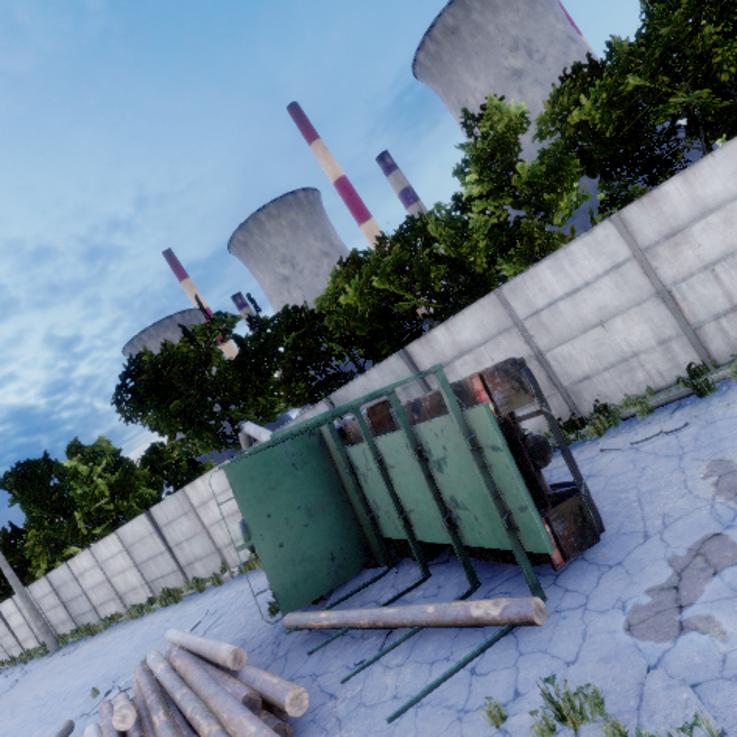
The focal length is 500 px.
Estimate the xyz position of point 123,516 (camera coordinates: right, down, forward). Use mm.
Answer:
(-13199, 7977, 26141)

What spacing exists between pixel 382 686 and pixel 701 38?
14.8 m

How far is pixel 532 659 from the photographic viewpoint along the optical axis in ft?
18.7

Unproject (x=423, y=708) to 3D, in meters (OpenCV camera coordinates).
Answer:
(0.64, 4.06, 5.94)

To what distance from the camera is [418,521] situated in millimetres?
8820

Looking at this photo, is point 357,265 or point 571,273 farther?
point 357,265

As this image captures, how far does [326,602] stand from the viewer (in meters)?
10.7

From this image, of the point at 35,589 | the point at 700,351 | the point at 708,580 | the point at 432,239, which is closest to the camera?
the point at 708,580

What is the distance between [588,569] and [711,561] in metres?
1.47

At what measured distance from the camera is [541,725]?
4.63 metres

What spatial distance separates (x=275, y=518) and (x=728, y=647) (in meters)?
7.94

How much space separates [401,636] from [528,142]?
83097mm

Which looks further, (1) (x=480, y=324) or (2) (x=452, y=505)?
(1) (x=480, y=324)

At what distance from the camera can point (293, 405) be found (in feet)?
74.8

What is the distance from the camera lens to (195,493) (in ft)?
62.8

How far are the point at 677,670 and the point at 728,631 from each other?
60 cm

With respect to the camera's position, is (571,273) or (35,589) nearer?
(571,273)

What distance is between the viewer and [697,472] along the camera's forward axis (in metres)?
7.32

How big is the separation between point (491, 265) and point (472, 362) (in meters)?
4.17

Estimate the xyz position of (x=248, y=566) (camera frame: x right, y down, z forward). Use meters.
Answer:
(-4.26, 6.97, 17.28)

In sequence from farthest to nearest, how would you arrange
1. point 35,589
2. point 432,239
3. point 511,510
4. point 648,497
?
point 35,589 → point 432,239 → point 648,497 → point 511,510

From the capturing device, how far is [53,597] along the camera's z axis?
89.0ft

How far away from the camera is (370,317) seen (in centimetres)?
1539
